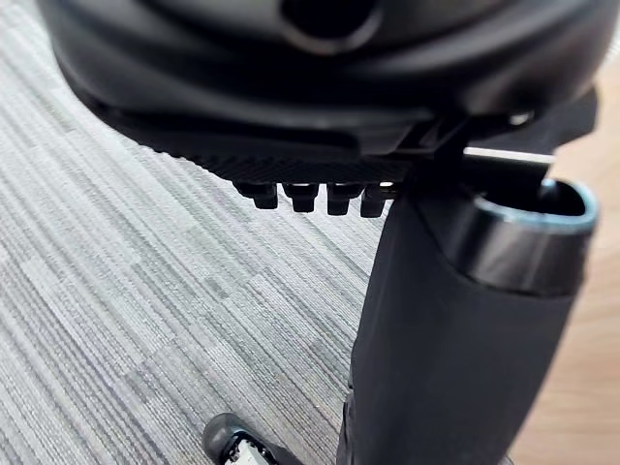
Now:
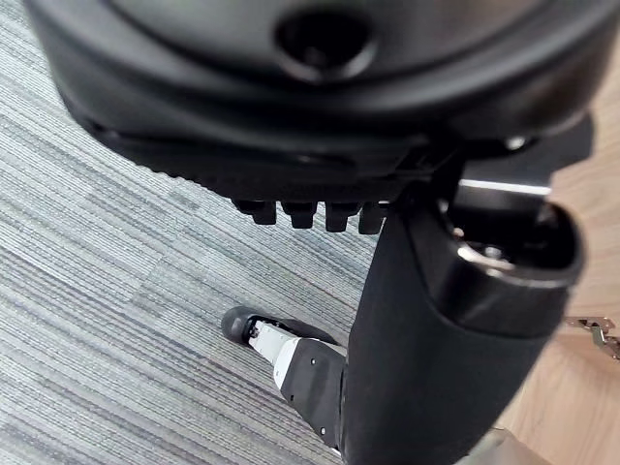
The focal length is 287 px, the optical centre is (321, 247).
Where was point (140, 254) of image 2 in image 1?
[156, 329]
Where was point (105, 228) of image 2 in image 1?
[135, 296]
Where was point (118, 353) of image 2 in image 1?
[87, 432]
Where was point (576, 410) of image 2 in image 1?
out of view
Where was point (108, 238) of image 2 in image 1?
[134, 307]
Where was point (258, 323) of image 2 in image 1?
[242, 442]
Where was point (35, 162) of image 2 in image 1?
[104, 225]
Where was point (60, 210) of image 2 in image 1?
[104, 272]
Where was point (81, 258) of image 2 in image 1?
[101, 320]
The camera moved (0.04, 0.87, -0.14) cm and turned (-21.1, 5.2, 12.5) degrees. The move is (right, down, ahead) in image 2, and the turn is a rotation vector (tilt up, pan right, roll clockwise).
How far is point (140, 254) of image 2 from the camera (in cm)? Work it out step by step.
Same point in image 1: (156, 329)
Lens distortion: small
Corrected for the turn = (156, 329) rotated by (21.1, -5.2, -12.5) degrees = (141, 260)
Shift in y = 260 − 254 = 6 px, too small to triangulate
Estimated depth ≈ 48.7 cm
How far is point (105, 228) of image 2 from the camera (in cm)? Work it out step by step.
Same point in image 1: (135, 296)
Lens distortion: small
Corrected for the turn = (135, 296) rotated by (21.1, -5.2, -12.5) degrees = (105, 234)
Shift in y = 234 − 228 = 6 px, too small to triangulate
Estimated depth ≈ 48.2 cm
